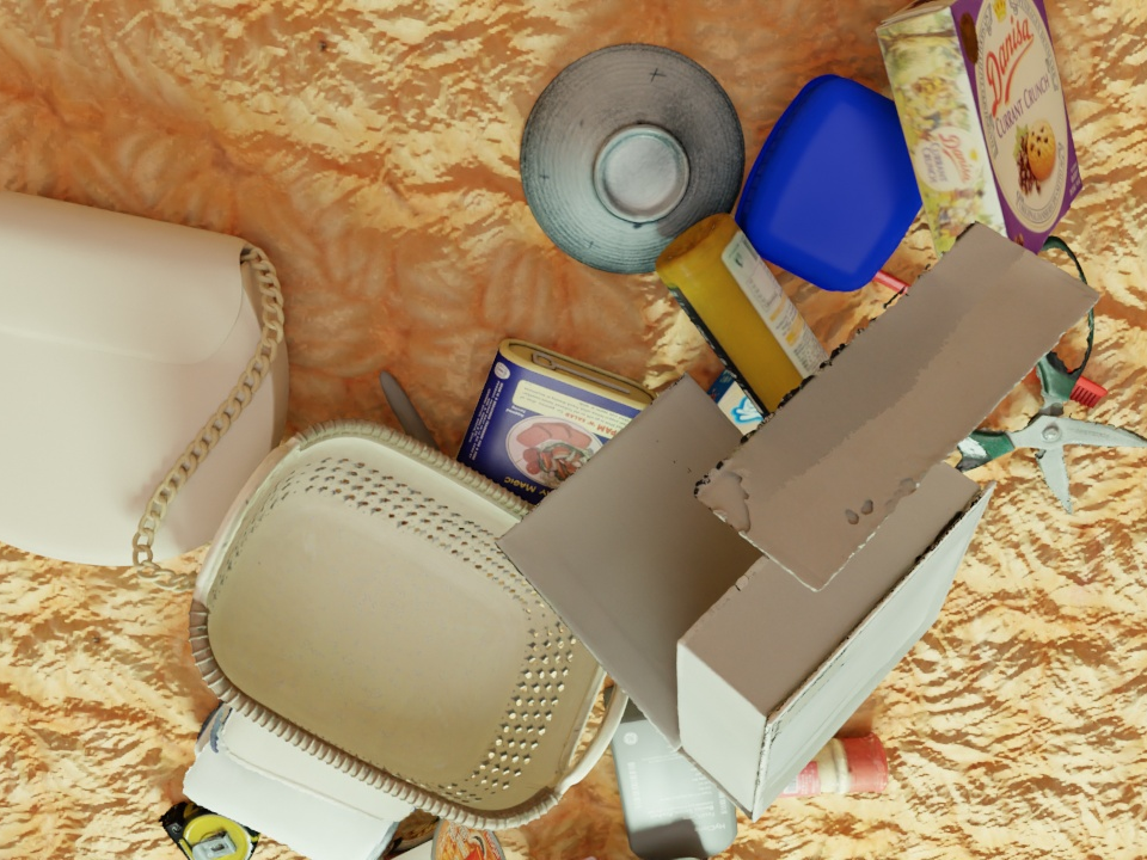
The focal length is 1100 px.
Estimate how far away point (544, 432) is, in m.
0.669
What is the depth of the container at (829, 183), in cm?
63.9
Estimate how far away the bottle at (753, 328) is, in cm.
65.2
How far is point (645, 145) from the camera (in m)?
0.611
